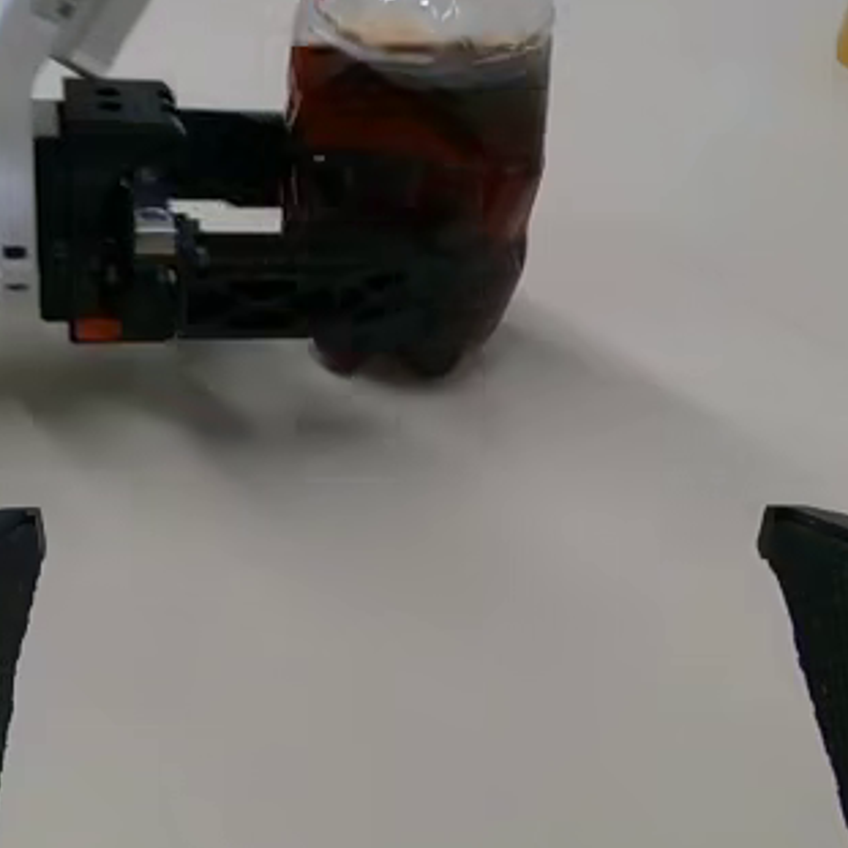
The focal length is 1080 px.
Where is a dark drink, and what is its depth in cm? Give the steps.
Location: (421, 140)
Edges: (287, 199), (530, 212)
Apparent size = sqrt((530 - 287)**2 + (212 - 199)**2) = 243 px
True size ~ 6.5 cm
Distance = focal length * true size / apparent size = 1080 * 6.5 / 243 = 28.9 cm
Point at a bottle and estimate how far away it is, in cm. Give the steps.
Location: (421, 58)
Edges: (289, 70), (545, 87)
Apparent size = sqrt((545 - 289)**2 + (87 - 70)**2) = 257 px
True size ~ 6.5 cm
Distance = focal length * true size / apparent size = 1080 * 6.5 / 257 = 27.3 cm
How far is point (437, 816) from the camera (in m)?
0.207
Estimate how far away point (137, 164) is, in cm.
24.8
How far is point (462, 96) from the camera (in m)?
0.261
